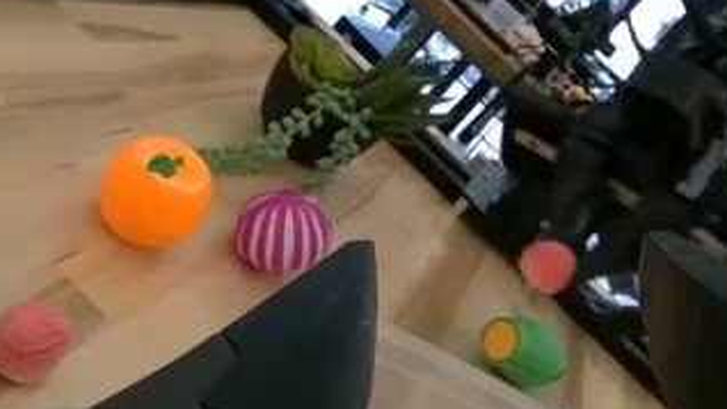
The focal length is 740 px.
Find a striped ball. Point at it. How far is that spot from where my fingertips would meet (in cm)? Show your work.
Where the fingertips would meet: pixel (505, 270), depth ≈ 11.0 cm
Striped ball: pixel (284, 227), depth ≈ 41.1 cm
Forward = object depth − fingertip depth = 41.1 − 11.0 = 30.1 cm
Right of the fingertips ≈ -9.4 cm
Down from the fingertips ≈ 2.9 cm
Total distance = √(forward² + right² + down²) = √(30.1² + (-9.4)² + 2.9²) = 31.7 cm
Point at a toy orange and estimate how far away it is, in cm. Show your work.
Location: (158, 174)
Edges: (138, 246), (174, 140)
Size in the image = √((174 − 138)² + (246 − 140)²) = 112 px
Real size ≈ 5.4 cm
Depth = focal length × real size ÷ size in the image = 740 × 5.4 ÷ 112 = 35.7 cm
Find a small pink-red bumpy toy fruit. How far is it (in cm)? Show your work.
Location: (30, 339)
Edges: (1, 320), (56, 362)
Size in the image = √((56 − 1)² + (362 − 320)²) = 69 px
Real size ≈ 2.4 cm
Depth = focal length × real size ÷ size in the image = 740 × 2.4 ÷ 69 = 25.7 cm
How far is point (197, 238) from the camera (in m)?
0.41
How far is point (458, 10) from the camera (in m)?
2.02
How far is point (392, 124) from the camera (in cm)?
57.0
